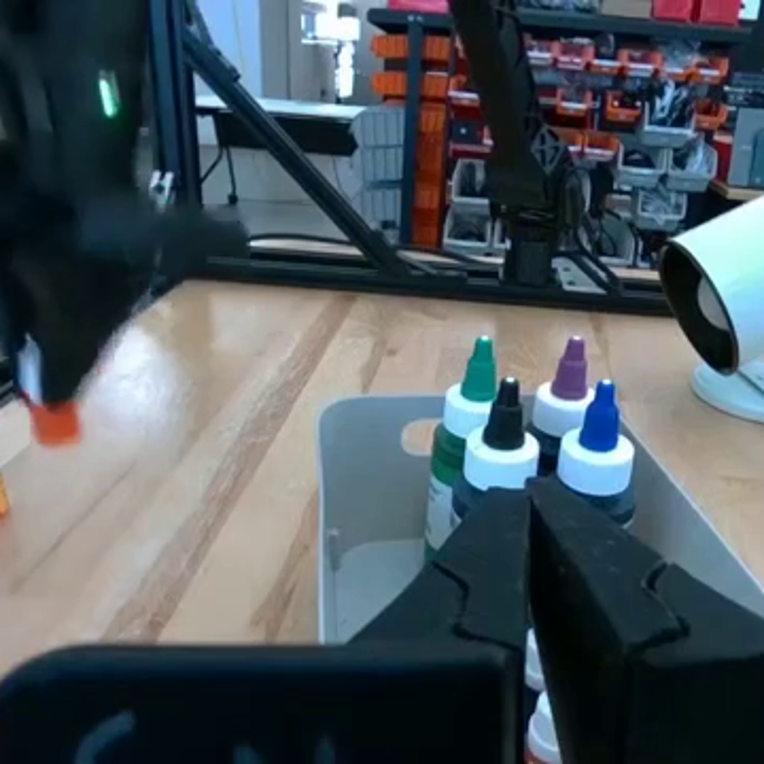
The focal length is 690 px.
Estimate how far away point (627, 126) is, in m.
2.04
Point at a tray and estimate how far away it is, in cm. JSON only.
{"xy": [376, 476], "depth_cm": 33.7}
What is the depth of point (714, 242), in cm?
46.2
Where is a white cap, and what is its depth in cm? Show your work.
Location: (593, 474)
Opposite edges: (558, 458), (632, 469)
Size in pixels = √((632 - 558)² + (469 - 458)²) = 75 px
Actual size ≈ 2.6 cm
Distance = focal length × actual size / size in pixels = 690 × 2.6 / 75 = 23.9 cm
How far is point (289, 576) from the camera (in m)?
0.32
